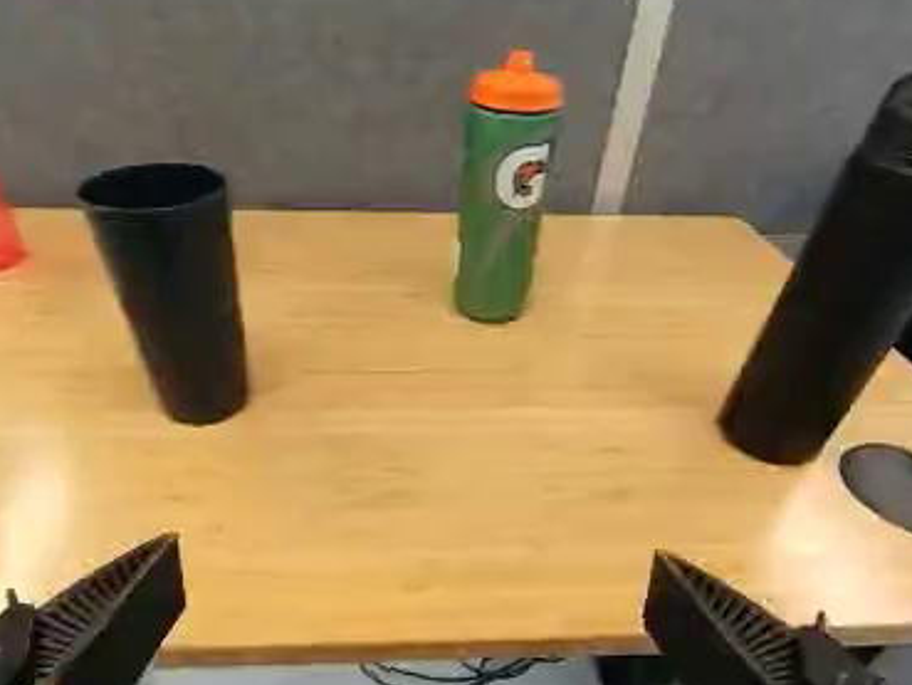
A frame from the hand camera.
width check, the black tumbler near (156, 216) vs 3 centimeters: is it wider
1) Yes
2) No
1
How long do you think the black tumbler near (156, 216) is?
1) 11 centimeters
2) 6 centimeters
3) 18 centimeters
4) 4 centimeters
3
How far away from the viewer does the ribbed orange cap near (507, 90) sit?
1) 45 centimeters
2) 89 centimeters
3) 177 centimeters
1
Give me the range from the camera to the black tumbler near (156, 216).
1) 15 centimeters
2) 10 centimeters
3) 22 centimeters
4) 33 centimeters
4
